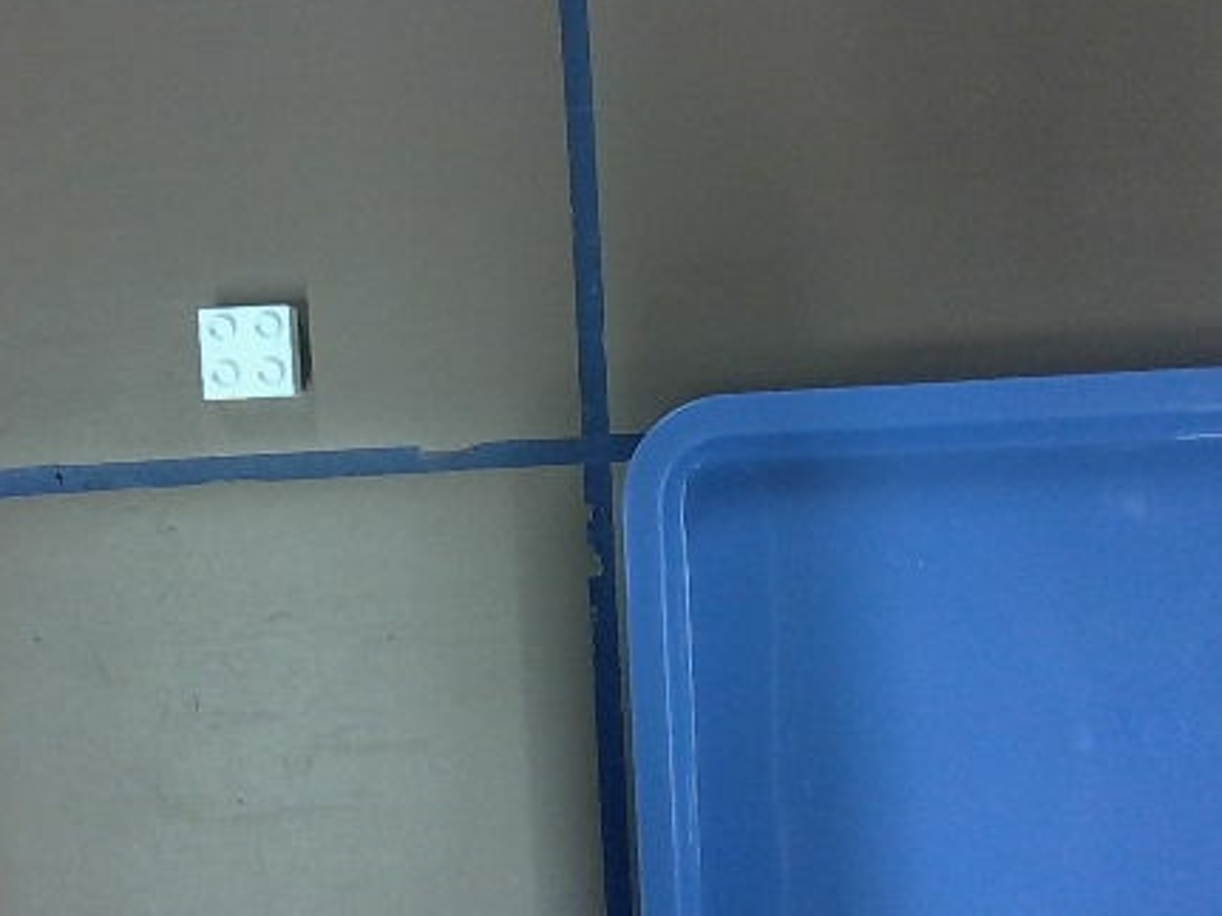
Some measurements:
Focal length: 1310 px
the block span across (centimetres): 3.9
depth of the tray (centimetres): 48.2
